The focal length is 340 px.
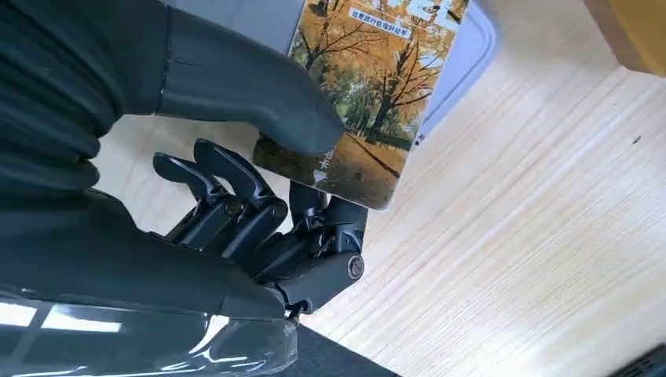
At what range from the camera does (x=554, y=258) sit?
0.729ft

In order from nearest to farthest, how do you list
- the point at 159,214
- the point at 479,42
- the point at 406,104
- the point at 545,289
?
the point at 406,104 < the point at 479,42 < the point at 159,214 < the point at 545,289

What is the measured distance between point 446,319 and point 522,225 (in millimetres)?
83

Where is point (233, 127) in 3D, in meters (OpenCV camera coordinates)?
(-0.052, -0.033, 0.176)

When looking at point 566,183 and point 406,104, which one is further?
point 566,183

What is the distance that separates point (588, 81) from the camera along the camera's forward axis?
17.4 centimetres

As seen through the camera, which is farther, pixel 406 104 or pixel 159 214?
pixel 159 214

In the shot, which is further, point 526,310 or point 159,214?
point 526,310

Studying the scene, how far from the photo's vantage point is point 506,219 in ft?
0.665

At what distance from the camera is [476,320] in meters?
0.240

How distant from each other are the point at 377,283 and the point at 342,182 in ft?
0.357

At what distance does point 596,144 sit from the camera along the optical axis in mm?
189

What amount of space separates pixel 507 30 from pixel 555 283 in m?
0.173

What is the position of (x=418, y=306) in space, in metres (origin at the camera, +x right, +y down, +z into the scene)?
(0.057, 0.077, 0.227)

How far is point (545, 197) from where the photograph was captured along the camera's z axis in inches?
7.88

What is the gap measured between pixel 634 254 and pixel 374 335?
0.186 metres

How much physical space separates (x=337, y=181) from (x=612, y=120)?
166 millimetres

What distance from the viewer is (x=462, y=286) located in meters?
0.223

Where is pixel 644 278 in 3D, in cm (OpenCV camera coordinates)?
(22.1, 6.2, 24.0)

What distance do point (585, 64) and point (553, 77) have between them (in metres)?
0.018

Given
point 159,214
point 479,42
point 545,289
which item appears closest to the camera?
point 479,42

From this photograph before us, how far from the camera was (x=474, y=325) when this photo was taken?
0.796ft

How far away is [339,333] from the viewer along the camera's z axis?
0.756 ft
